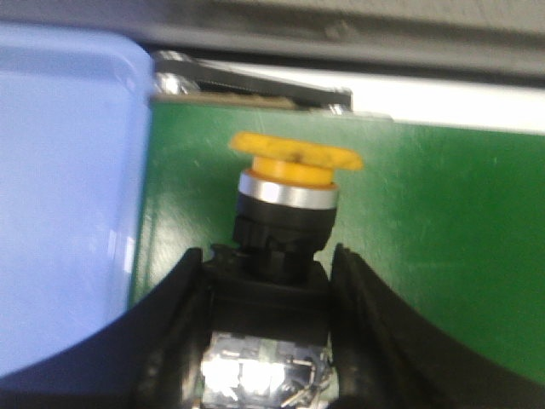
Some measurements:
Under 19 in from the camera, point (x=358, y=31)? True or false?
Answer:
true
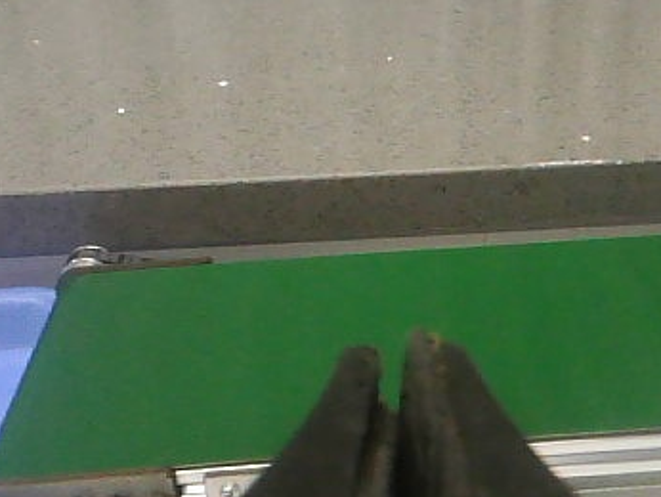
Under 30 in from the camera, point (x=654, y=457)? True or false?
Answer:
true
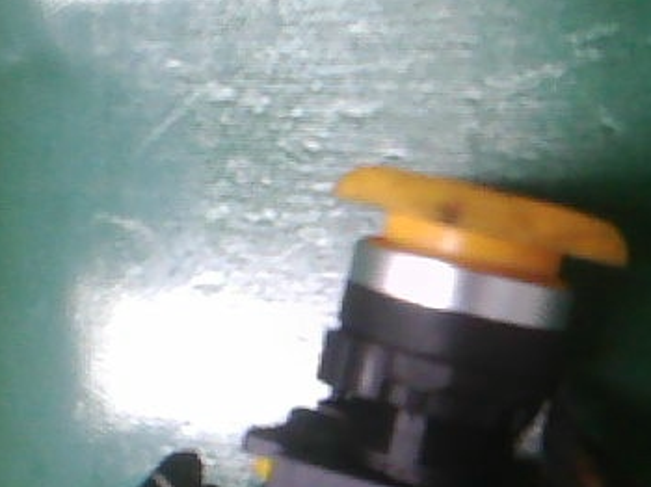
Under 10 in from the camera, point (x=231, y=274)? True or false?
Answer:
true
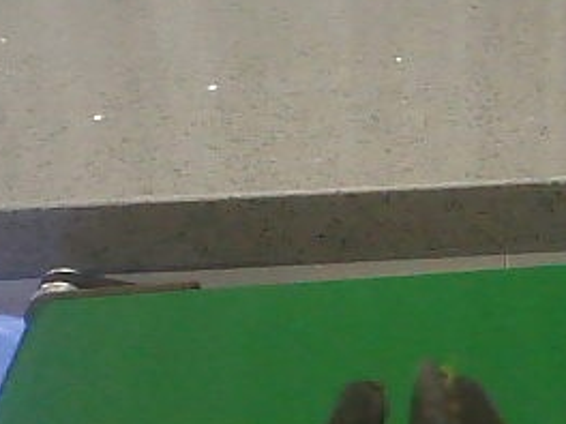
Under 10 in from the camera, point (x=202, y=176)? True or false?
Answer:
false
